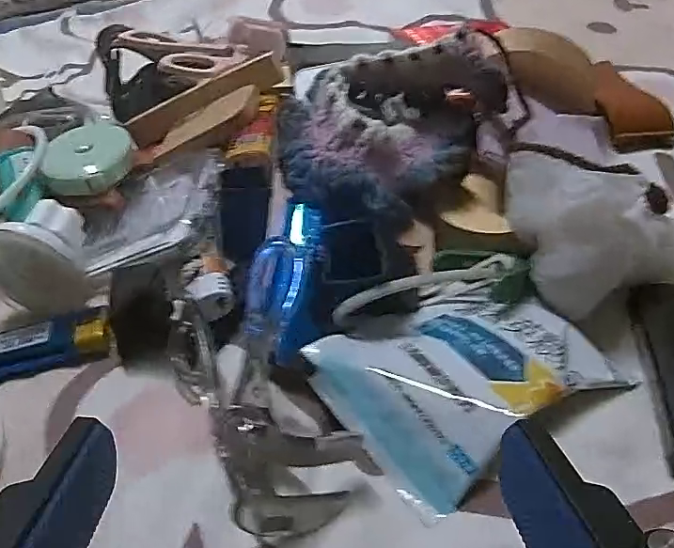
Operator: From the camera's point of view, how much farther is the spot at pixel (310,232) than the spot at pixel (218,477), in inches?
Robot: 1.8
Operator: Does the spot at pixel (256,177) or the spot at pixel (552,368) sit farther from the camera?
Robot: spot at pixel (256,177)
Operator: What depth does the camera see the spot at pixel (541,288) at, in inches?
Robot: 7.1
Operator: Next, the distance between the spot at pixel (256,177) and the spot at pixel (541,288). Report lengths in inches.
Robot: 4.8
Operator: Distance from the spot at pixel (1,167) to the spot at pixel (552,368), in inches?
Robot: 10.1
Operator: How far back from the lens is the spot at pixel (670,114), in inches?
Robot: 10.5
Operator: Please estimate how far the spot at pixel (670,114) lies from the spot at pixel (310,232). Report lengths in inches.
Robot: 8.3
